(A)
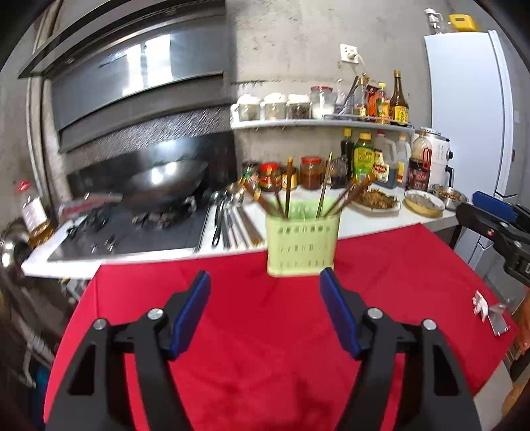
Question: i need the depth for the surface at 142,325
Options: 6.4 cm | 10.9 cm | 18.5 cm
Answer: 6.4 cm

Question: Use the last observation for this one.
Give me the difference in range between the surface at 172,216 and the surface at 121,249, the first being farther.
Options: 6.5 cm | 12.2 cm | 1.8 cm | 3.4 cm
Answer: 12.2 cm

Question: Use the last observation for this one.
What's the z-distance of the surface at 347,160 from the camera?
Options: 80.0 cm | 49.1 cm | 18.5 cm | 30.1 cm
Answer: 80.0 cm

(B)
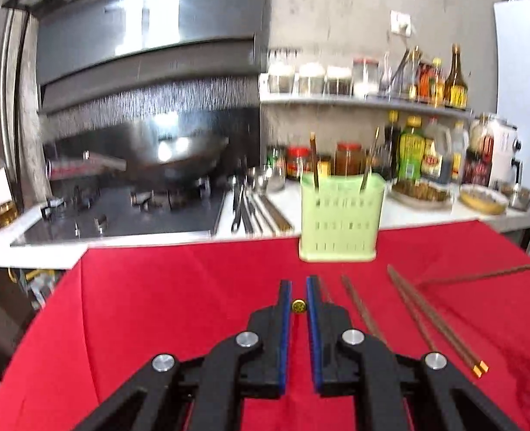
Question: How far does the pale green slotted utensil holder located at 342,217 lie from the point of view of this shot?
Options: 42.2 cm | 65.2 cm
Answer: 42.2 cm

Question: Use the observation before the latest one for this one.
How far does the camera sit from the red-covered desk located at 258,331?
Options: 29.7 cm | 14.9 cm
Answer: 29.7 cm

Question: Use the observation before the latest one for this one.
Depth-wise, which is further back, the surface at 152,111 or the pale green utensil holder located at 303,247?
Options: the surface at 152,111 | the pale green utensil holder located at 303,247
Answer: the surface at 152,111

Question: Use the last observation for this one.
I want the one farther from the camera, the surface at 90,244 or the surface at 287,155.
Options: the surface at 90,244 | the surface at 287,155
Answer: the surface at 287,155

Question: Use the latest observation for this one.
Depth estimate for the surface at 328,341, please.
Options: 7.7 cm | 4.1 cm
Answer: 7.7 cm

